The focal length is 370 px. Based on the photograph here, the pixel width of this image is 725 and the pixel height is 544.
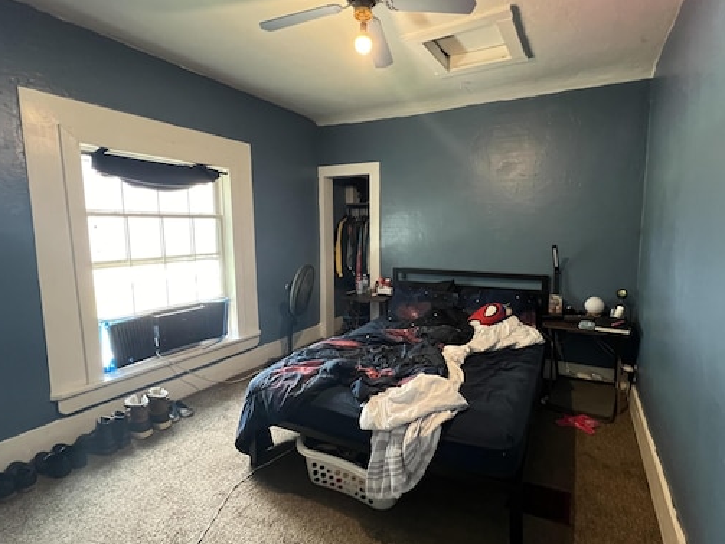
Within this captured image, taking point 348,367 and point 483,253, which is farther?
point 483,253

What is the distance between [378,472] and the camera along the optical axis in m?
1.58

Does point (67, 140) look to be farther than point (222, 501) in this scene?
Yes

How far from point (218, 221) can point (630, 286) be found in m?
3.58

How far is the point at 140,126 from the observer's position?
273cm

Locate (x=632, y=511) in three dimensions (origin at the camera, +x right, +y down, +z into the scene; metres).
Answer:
(1.31, 1.16, 1.64)

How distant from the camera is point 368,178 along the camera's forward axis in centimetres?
448

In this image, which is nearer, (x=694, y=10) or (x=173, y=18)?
(x=694, y=10)

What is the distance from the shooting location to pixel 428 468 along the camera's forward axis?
64.3 inches

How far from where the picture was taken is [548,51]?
244cm

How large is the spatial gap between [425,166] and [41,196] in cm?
292

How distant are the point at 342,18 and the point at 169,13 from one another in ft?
3.28

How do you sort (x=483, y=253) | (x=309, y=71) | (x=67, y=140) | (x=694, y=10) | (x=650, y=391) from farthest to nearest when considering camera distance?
1. (x=483, y=253)
2. (x=309, y=71)
3. (x=67, y=140)
4. (x=650, y=391)
5. (x=694, y=10)

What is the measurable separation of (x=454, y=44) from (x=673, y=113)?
1441 mm

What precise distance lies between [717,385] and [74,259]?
10.6 feet

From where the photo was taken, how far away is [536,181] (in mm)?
3139

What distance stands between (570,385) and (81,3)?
419cm

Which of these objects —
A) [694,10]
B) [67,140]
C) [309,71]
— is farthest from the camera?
[309,71]

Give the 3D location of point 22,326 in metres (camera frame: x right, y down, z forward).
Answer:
(-1.91, 0.31, 2.29)

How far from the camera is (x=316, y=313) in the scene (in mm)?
4481

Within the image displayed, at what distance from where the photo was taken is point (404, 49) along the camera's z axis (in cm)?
251

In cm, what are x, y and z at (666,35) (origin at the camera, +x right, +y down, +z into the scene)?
(190, -146, 210)

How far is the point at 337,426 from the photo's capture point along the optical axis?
1775 millimetres
